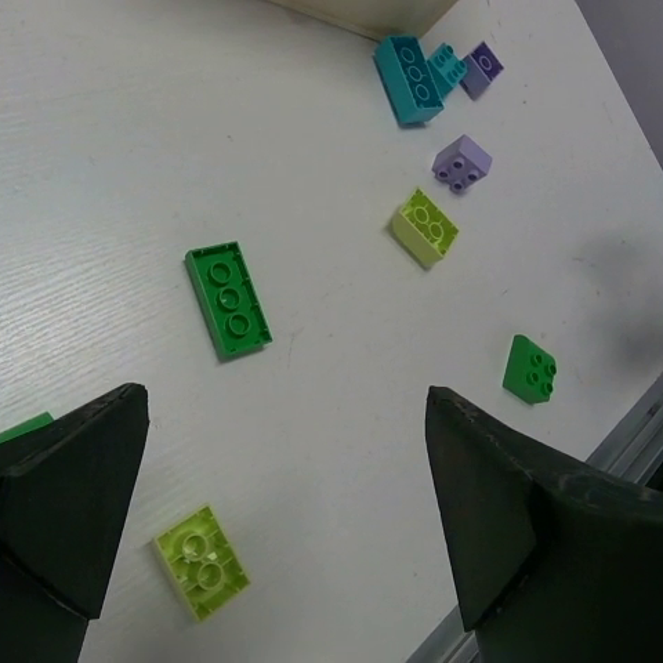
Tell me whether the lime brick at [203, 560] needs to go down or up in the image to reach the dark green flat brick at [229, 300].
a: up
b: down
a
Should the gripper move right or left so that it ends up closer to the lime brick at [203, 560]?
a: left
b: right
a
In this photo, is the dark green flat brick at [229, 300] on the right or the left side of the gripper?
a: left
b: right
a
